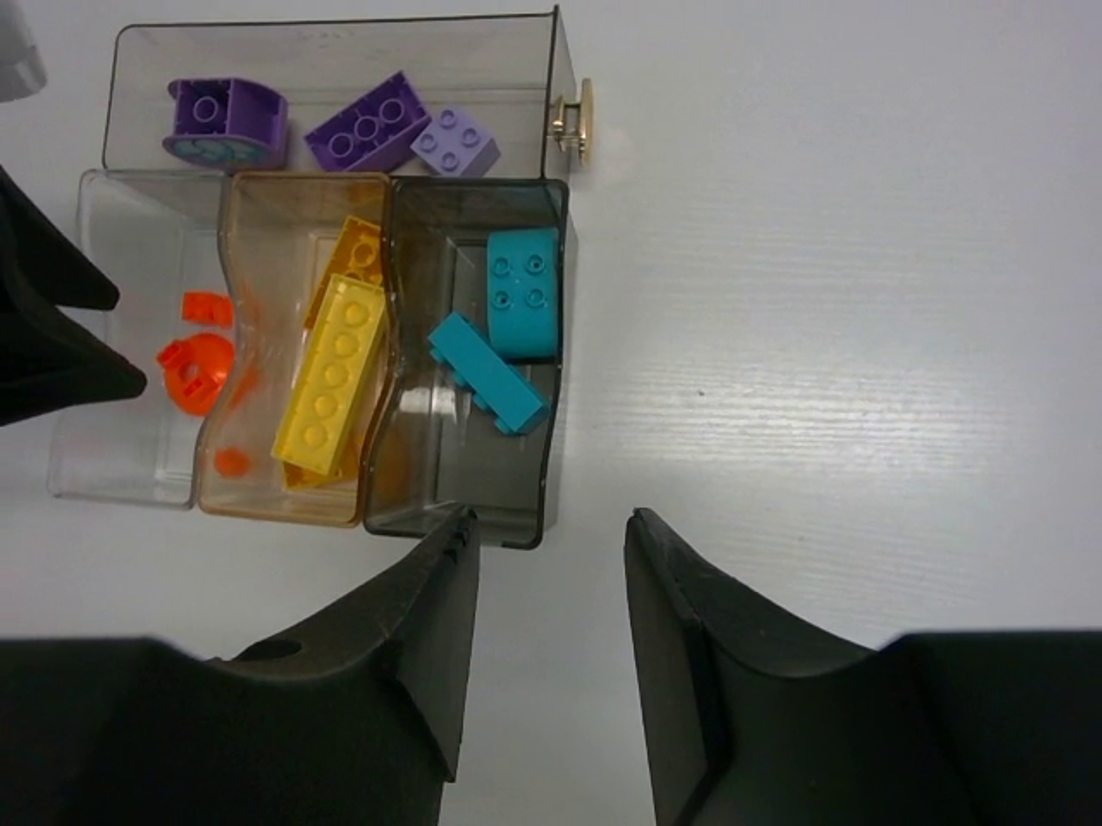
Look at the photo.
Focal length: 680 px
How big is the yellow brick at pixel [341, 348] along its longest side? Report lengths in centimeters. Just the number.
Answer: 9.4
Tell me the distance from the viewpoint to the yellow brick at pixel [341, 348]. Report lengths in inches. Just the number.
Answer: 13.1
